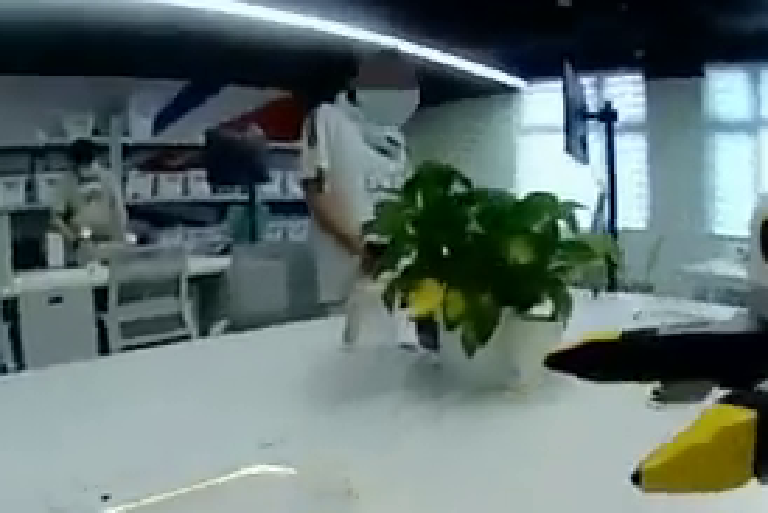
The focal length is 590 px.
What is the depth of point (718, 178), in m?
4.387
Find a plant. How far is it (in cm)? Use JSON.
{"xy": [469, 253], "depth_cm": 79.0}
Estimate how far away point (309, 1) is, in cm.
412.6
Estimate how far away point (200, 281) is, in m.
3.439
